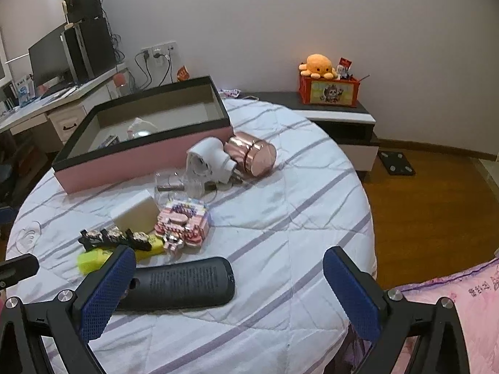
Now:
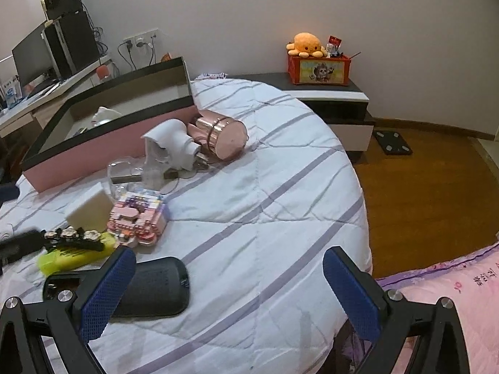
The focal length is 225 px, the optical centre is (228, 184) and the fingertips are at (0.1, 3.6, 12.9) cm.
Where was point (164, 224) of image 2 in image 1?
[208, 229]
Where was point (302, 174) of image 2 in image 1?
[322, 192]
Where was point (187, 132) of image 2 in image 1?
[224, 150]
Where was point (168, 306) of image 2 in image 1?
[216, 298]
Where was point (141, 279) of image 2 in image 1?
[190, 275]
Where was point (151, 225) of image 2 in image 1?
[199, 230]
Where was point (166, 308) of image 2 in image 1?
[214, 299]
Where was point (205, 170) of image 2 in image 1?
[239, 184]
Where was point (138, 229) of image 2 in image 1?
[187, 232]
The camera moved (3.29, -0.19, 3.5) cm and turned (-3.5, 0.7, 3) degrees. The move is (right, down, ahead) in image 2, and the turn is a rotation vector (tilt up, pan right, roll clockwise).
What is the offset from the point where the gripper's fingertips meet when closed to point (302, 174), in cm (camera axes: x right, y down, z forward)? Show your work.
Match in image 1: (322, 192)
Lens distortion: too large to triangulate
Depth: about 19.8 cm
Right of the camera: about 6.8 cm
Down from the camera: about -0.9 cm
Offset = (right, down, depth) - fingertips = (6.8, -0.9, 19.8) - (0.1, 3.6, 12.9) = (6.7, -4.5, 6.9) cm
Is that point where the fingertips would close? no
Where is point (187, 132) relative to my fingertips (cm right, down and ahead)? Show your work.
Match in image 1: (224, 150)
Lens distortion: small
Corrected for the turn = (224, 150) rotated by (3.5, -0.7, -3) degrees = (219, 136)
Parallax in x = 219 - 187 = 32 px
Pixels from centre = 219 - 228 = -9 px
Depth = (focal length * move right - pixels from centre * move ahead) / parallax = (225 * 3.29 - (-9) * 3.5) / 32 = (740.25 - (-31.5)) / 32 = 771.75 / 32 = 24.1 cm
Right of the camera: about -4.6 cm
Down from the camera: about -5.8 cm
Offset = (right, down, depth) - fingertips = (-4.6, -5.8, 24.1) - (0.1, 3.6, 12.9) = (-4.7, -9.4, 11.2) cm
Is that point where the fingertips would close? no
